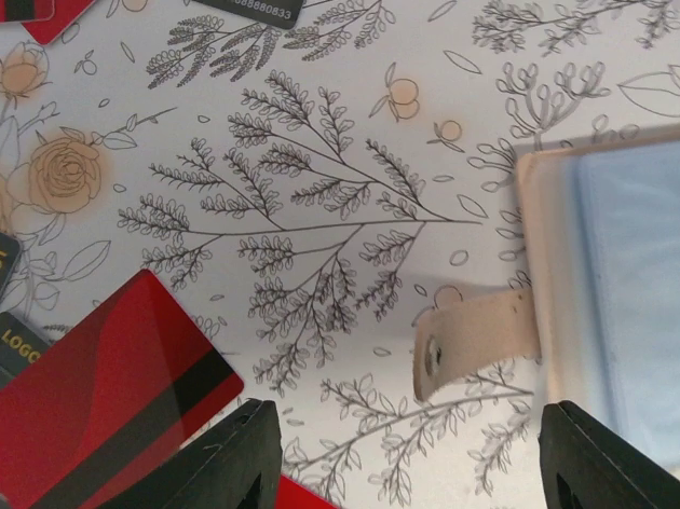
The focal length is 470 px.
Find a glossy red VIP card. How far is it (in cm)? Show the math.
Position in the image: (94, 415)
Endpoints: (2, 493), (197, 327)
Span in the image = sqrt((197 - 2)**2 + (493 - 327)**2) = 256 px
Actual span ~ 8.8 cm
Distance = focal length * actual span / span in the image = 470 * 8.8 / 256 = 16.2 cm
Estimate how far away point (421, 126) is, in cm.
15.4
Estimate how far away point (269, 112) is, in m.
0.156
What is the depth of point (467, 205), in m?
0.153
